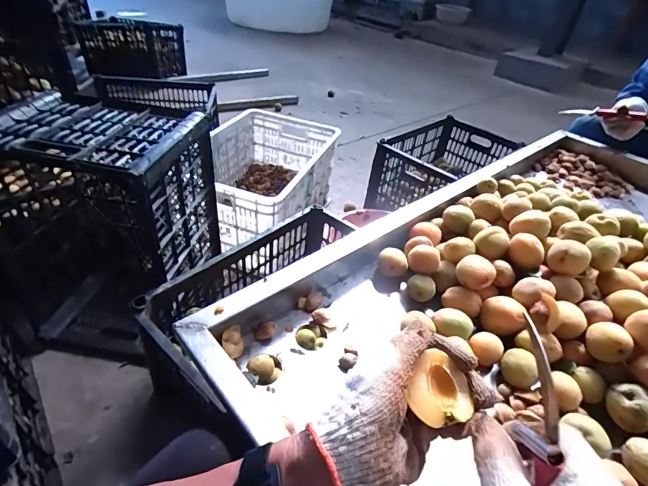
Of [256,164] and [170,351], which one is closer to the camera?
[170,351]

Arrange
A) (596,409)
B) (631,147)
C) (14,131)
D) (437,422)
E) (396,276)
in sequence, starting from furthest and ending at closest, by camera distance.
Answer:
(631,147) > (14,131) > (396,276) > (596,409) > (437,422)

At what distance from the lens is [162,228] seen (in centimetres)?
68.9

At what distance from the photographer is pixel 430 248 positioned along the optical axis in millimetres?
510

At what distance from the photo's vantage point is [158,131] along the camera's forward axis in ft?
2.433

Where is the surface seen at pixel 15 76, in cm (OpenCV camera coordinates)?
(-84.7, -45.7, 103.6)

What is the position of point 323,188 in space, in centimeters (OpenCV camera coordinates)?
(-0.1, -19.8, 137.8)

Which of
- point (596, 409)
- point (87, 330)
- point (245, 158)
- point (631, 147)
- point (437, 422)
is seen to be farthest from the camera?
point (245, 158)

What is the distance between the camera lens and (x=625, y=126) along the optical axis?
0.821 metres

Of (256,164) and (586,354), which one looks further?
(256,164)

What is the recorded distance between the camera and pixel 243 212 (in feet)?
3.292

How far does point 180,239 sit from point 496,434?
26.91 inches

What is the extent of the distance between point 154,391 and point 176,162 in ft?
1.573

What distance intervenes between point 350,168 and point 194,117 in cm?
106.5

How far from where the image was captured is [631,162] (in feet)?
2.829

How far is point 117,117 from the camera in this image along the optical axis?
756 mm

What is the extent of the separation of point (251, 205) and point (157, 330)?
17.58 inches

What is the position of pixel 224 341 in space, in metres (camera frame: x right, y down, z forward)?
(-0.106, 0.104, 0.401)

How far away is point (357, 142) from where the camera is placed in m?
2.050

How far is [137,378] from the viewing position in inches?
32.08

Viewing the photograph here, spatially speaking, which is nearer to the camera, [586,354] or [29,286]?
[586,354]

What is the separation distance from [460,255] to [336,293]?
0.174 m

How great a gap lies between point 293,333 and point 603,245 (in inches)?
15.72
